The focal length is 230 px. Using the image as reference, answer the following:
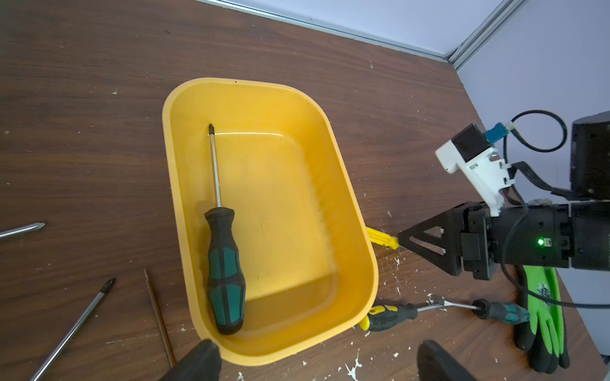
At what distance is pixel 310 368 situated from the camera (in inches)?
8.78

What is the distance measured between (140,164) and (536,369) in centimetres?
58.7

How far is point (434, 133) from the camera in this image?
1.588 feet

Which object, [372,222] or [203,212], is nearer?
[203,212]

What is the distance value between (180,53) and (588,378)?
816 mm

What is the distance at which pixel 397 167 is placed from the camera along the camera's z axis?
1.301 ft

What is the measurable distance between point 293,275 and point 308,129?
168mm

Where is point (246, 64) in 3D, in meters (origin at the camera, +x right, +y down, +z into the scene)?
(-0.087, -0.175, 0.370)

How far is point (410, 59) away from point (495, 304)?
0.515 m

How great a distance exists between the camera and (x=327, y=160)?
277 mm

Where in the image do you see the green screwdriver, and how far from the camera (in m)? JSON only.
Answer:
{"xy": [223, 271], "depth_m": 0.203}

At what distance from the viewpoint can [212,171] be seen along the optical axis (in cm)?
27.1

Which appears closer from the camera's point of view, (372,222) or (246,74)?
(372,222)

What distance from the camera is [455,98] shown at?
22.93 inches

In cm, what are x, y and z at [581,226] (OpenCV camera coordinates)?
(22.8, 2.7, 17.9)

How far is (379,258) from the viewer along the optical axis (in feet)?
1.001

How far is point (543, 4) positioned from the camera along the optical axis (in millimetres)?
512

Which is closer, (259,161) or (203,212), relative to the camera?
(203,212)
